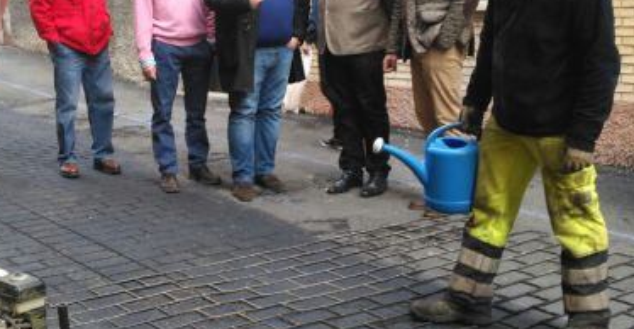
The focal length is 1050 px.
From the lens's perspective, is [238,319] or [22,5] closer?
[238,319]

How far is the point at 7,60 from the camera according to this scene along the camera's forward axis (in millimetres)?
15682

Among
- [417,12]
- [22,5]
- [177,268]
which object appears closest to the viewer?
[177,268]

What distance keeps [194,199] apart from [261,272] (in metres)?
1.78

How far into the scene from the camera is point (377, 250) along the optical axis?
19.6 feet

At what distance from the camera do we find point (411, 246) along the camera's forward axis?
602 cm

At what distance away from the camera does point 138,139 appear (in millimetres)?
9638

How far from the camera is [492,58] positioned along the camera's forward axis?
477 centimetres

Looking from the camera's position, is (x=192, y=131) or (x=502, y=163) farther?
(x=192, y=131)

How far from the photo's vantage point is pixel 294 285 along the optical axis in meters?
5.29

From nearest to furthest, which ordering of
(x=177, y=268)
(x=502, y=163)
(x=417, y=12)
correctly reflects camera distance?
(x=502, y=163)
(x=177, y=268)
(x=417, y=12)

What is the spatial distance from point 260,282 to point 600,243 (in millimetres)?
1718

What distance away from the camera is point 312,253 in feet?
19.3

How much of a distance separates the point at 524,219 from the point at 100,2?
3.49 m

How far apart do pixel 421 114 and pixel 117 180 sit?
7.54 ft

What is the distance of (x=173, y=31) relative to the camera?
7305 mm

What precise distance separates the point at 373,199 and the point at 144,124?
13.1 ft

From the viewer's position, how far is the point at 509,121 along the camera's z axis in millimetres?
4525

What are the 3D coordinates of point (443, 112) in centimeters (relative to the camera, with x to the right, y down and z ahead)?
(81, -33, 688)

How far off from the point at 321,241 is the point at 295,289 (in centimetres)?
93

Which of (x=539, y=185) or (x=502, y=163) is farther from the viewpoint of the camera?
(x=539, y=185)

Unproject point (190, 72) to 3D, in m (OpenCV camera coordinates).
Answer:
(-0.89, -0.65, 7.40)

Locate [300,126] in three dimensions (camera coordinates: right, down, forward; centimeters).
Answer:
(-16, -37, 1026)
